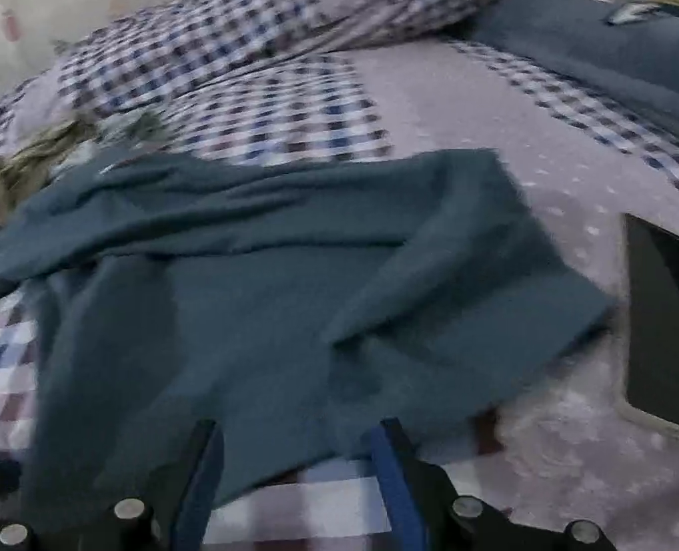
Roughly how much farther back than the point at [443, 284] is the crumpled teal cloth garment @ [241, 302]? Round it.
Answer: 0.06 meters.
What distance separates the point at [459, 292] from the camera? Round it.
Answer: 0.19 meters.
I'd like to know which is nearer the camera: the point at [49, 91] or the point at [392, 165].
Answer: The point at [392, 165].
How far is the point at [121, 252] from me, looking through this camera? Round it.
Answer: 0.28 meters.
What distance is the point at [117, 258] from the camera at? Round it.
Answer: 0.28 meters.
